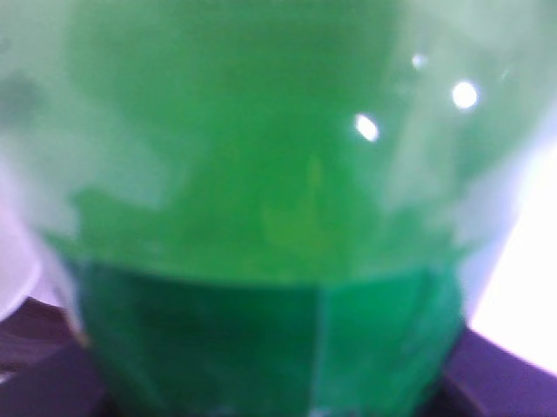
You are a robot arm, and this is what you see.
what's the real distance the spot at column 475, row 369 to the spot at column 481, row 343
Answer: 10 mm
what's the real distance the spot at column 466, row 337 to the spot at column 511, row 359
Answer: 8 mm
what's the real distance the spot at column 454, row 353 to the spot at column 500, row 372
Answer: 8 mm
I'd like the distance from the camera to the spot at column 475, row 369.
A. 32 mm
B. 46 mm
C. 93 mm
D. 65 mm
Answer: D
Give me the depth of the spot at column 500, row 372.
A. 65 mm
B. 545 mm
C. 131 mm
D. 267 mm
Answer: A
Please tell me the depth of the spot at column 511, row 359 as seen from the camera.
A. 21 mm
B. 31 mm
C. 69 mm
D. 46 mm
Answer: C
